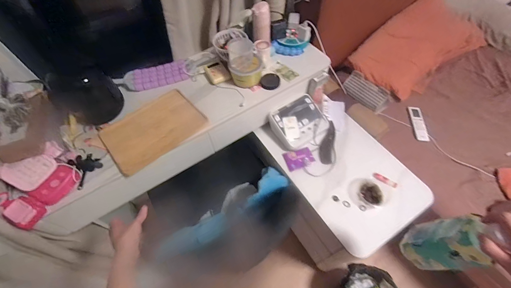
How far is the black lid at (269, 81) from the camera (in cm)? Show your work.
Edge pixels: (259, 81), (280, 81)
Physical span across the line of sight: about 8.2 cm
Span in the image = 280 - 259 = 21 px
Focal length: about 240 px
Depth = focal length * physical span / span in the image = 240 * 8.2 / 21 = 93.7 cm
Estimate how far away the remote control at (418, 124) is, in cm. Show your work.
Edge pixels: (412, 106), (423, 141)
Physical span across the line of sight: about 16.6 cm
Span in the image = sqrt((423 - 412)^2 + (141 - 106)^2) = 37 px
Depth = focal length * physical span / span in the image = 240 * 16.6 / 37 = 107.7 cm
